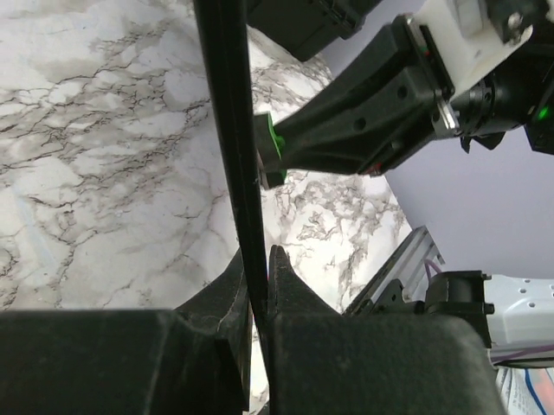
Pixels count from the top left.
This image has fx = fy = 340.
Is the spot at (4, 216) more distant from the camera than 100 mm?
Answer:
Yes.
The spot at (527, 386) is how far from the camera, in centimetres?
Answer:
Maybe 68.8 cm.
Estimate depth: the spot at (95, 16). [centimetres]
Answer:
33.5 cm.
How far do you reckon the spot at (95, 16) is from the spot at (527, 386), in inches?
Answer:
Roughly 37.6 in.
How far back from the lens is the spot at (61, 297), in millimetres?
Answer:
Estimated at 234 mm.
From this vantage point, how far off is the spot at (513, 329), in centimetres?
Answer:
The camera is 35.3 cm from the spot at (513, 329).
